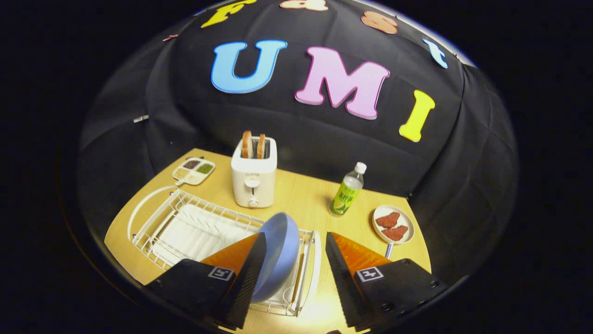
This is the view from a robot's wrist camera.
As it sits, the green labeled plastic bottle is 20.2cm tall.
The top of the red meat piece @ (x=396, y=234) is 2.0cm above the tabletop.
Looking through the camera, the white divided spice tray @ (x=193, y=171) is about 49.8cm away.
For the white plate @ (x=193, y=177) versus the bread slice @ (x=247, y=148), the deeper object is the white plate.
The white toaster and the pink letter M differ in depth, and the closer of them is the white toaster.
